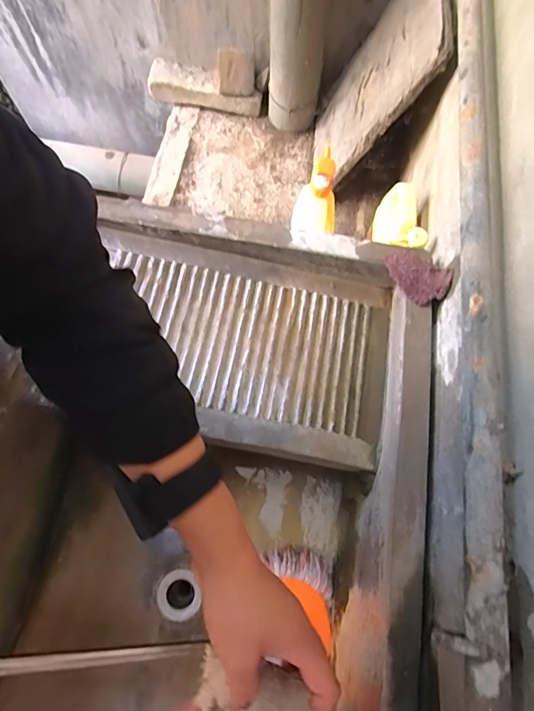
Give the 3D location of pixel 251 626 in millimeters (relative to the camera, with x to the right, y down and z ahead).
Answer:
(-10, 173, 268)

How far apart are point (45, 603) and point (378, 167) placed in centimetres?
91.5

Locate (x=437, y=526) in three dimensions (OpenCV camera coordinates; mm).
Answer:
(180, 180, 444)

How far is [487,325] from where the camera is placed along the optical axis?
34.6cm

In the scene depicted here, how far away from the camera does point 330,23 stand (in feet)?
2.54

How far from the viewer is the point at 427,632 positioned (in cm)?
41.5

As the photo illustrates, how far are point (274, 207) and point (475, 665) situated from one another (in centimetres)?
81.3

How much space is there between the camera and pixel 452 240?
54.3cm

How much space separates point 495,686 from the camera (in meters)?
0.26

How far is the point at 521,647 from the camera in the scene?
283 mm

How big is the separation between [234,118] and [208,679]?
3.278ft

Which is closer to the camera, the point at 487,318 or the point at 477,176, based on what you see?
the point at 487,318

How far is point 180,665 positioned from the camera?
577 millimetres

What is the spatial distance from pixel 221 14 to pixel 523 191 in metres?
0.75

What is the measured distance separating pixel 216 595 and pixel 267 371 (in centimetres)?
30.7

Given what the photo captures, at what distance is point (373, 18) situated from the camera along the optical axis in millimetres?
769

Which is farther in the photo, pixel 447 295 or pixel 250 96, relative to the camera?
pixel 250 96

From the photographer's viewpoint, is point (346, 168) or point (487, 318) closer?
point (487, 318)

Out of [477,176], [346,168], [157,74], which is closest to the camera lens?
[477,176]

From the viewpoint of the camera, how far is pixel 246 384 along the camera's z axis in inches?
21.10

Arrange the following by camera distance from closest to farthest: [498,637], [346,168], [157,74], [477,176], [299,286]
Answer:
1. [498,637]
2. [477,176]
3. [299,286]
4. [346,168]
5. [157,74]

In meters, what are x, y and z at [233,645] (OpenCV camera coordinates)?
(-0.021, 0.185, 0.269)

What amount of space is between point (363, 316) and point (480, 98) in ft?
0.90
